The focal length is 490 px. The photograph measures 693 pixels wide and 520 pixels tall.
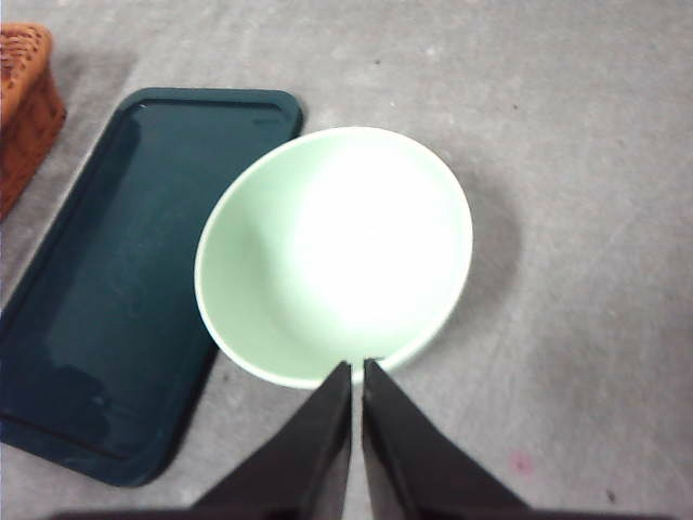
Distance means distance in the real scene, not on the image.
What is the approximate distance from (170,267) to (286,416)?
0.418 feet

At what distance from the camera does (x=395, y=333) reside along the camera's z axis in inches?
10.06

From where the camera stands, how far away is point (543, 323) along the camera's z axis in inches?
9.69

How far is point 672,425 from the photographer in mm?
213

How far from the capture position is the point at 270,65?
15.17 inches

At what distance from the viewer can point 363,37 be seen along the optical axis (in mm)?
373

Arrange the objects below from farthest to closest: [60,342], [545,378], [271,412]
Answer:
[60,342] > [271,412] > [545,378]

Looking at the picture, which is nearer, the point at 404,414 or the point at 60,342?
the point at 404,414

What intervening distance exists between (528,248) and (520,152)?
6.5 centimetres

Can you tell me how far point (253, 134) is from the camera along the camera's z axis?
0.350 metres

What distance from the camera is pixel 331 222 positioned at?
306mm

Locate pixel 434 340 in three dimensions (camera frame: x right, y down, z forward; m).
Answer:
(0.041, 0.043, 0.256)

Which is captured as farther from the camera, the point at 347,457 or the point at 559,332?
the point at 559,332

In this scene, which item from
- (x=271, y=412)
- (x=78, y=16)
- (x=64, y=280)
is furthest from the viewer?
(x=78, y=16)

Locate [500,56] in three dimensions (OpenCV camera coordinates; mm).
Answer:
(97, -135, 330)

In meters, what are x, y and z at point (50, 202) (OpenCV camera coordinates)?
(-0.234, -0.043, 0.377)

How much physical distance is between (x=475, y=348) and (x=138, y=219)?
24.2 cm

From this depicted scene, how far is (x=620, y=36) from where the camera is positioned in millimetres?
312

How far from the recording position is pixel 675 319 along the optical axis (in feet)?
0.760

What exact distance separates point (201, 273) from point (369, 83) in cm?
18.9

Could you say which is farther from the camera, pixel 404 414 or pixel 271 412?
pixel 271 412

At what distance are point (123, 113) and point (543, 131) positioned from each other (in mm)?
317

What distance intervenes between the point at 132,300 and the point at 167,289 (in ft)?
0.078
